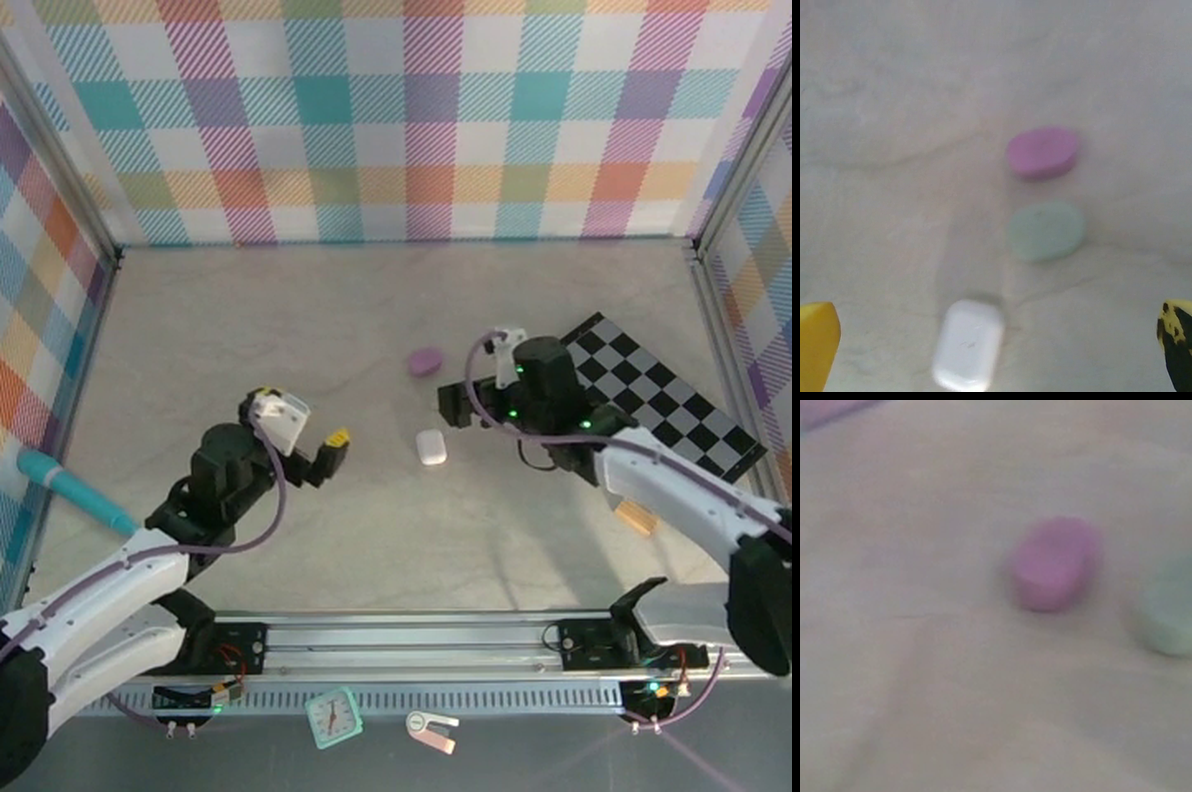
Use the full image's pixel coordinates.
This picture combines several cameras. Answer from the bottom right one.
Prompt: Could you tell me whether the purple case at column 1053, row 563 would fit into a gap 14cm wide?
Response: yes

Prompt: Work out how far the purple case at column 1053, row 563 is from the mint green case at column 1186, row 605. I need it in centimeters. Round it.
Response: 7

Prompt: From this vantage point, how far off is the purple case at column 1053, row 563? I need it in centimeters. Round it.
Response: 34

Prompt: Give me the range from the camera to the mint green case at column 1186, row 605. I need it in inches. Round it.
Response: 12

